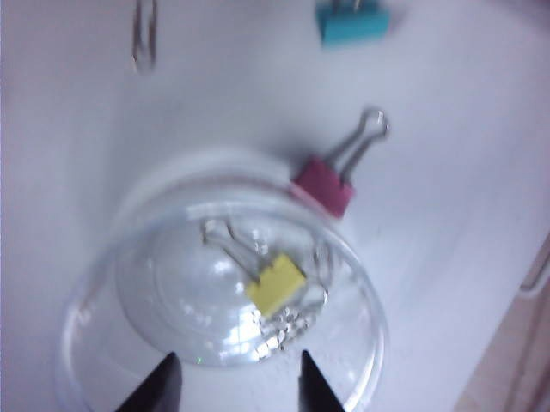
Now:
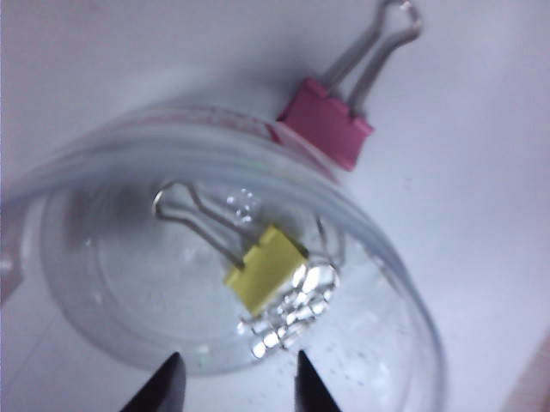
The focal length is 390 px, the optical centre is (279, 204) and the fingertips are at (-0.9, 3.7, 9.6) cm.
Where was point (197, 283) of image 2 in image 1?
[224, 292]
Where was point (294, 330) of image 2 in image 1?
[291, 336]
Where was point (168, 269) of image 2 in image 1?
[205, 280]
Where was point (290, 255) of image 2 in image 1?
[294, 275]
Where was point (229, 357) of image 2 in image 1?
[240, 354]
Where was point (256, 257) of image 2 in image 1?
[269, 274]
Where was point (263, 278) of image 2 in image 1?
[272, 291]
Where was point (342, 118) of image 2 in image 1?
[336, 183]
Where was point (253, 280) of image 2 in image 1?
[265, 292]
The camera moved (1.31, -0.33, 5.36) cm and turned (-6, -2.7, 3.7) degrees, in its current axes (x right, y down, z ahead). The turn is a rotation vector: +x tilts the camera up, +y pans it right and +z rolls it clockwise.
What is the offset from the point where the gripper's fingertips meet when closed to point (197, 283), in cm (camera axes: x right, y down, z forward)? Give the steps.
Same point in image 1: (224, 292)
Lens distortion: small
Corrected for the turn = (224, 292) rotated by (6, 2.7, -3.7) degrees = (248, 252)
Shift in x = 248 - 197 = 51 px
Pixels from centre = 248 - 279 = -31 px
Depth = (focal length * move right - pixels from centre * move ahead) / shift = (390 * 1.31 - (-31) * 5.36) / 51 = (510.9 - (-166.16)) / 51 = 677.06 / 51 = 13.3 cm
Right of the camera = (x - centre x) * depth / focal length = (197 - 279) * 13.3 / 390 = -2.8 cm
Down from the camera = (y - centre y) * depth / focal length = (283 - 204) * 13.3 / 390 = 2.7 cm
From the fingertips = (right, down, depth) - fingertips = (-2.8, 2.7, 13.3) - (-0.9, 3.7, 9.6) = (-1.9, -1.0, 3.7) cm
Would closing now pinch that exact spot? no
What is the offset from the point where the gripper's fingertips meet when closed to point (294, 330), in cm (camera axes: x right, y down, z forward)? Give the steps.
Same point in image 1: (291, 336)
Lens distortion: small
Corrected for the turn = (291, 336) rotated by (6, 2.7, -3.7) degrees = (316, 291)
Shift in y = 291 - 330 = -39 px
Pixels from centre = 291 - 204 = 87 px
Depth = (focal length * move down - pixels from centre * move ahead) / shift = (390 * (-0.33) - 87 * 5.36) / (-39) = (-128.7 - 466.32) / (-39) = -595.02 / (-39) = 15.3 cm
Right of the camera = (x - centre x) * depth / focal length = (294 - 279) * 15.3 / 390 = 0.6 cm
Down from the camera = (y - centre y) * depth / focal length = (330 - 204) * 15.3 / 390 = 4.9 cm
From the fingertips = (right, down, depth) - fingertips = (0.6, 4.9, 15.3) - (-0.9, 3.7, 9.6) = (1.5, 1.2, 5.7) cm
Would closing now pinch that exact spot? no
